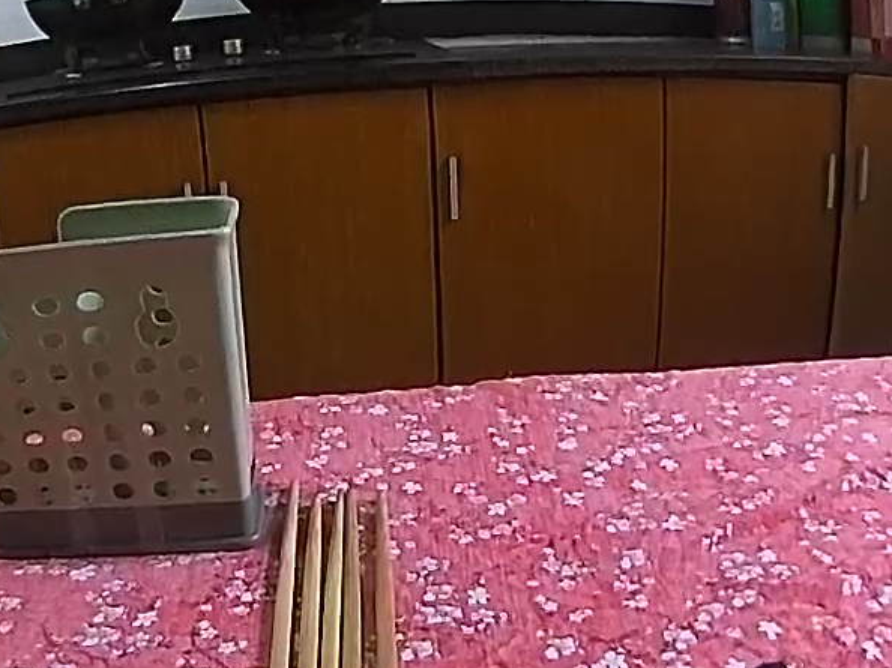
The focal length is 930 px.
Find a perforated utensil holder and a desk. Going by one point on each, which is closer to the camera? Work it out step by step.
Perforated utensil holder: pixel (105, 401), depth: about 38.0 cm
Desk: pixel (871, 581), depth: about 34.1 cm
Compare the depths: 34.1 < 38.0
Closer to the camera: desk
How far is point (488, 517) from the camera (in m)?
0.421
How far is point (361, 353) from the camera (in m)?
1.657
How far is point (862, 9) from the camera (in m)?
1.630
